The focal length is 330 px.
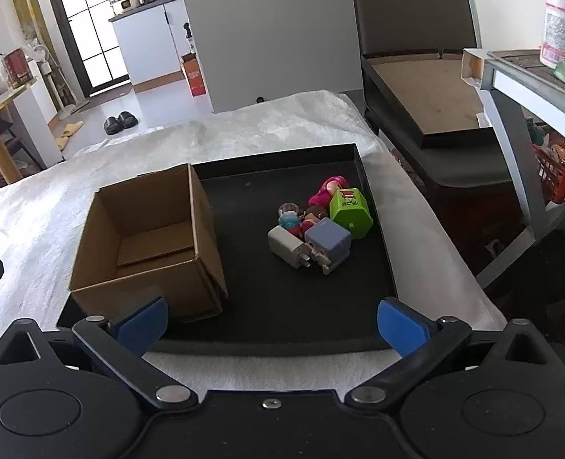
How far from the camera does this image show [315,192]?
48.2cm

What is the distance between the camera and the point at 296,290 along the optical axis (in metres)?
0.366

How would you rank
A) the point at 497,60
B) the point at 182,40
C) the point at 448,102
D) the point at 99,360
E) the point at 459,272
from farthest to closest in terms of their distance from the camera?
the point at 182,40 → the point at 448,102 → the point at 459,272 → the point at 497,60 → the point at 99,360

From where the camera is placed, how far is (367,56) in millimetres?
707

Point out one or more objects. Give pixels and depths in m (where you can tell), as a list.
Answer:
- lavender cube (328,243): 0.355 m
- pink toy (330,187): 0.437 m
- white plug adapter (286,243): 0.375 m
- shallow black tray (286,309): 0.351 m
- jar (561,31)
- green cube (349,211): 0.378 m

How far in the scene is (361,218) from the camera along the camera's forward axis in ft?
1.258

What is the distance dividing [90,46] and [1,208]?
2.594 metres

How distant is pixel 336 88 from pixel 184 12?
4.716 feet

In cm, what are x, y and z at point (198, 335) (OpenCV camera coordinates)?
(-9.0, 11.5, 33.8)

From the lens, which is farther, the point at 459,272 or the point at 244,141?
the point at 244,141

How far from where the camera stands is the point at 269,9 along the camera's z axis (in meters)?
1.277

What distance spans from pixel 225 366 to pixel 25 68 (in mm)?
1210

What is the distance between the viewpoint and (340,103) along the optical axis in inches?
26.24

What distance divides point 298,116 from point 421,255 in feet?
1.318

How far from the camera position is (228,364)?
12.35 inches

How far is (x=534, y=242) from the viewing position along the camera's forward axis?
511mm

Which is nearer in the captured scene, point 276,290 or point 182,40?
point 276,290

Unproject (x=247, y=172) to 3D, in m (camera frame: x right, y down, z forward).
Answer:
(-0.058, -0.095, 0.542)
